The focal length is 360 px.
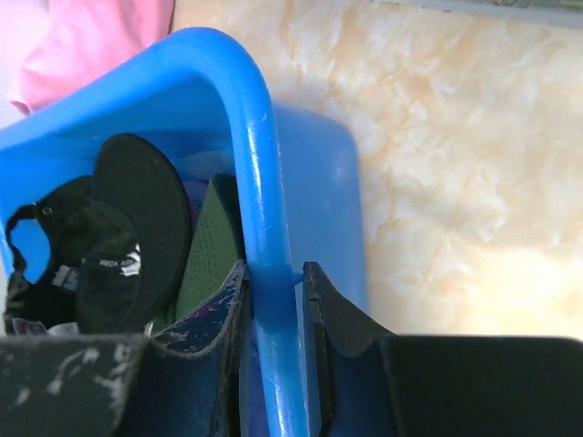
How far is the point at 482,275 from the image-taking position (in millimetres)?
202

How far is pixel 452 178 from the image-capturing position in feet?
0.665

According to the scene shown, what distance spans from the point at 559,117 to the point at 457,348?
7.24 inches

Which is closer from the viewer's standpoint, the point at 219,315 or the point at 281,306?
the point at 219,315

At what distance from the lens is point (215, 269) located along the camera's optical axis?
0.555 feet

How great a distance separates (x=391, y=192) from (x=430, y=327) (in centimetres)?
8.9

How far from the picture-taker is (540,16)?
0.545 feet

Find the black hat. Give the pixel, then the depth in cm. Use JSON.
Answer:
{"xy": [136, 210], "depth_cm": 20.5}

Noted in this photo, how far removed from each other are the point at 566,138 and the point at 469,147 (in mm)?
42

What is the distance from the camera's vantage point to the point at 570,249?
174 mm

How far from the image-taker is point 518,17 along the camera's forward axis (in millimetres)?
171

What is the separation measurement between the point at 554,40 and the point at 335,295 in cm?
16.1

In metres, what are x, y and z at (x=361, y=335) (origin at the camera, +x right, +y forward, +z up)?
(0.015, 0.078, -0.025)

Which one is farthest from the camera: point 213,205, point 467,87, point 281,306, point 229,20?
point 229,20

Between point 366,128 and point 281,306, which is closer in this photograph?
point 281,306

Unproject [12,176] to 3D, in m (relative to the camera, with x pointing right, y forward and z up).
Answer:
(-0.230, 0.295, 0.035)

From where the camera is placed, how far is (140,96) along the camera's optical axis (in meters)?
0.155

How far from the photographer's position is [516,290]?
19.2 centimetres
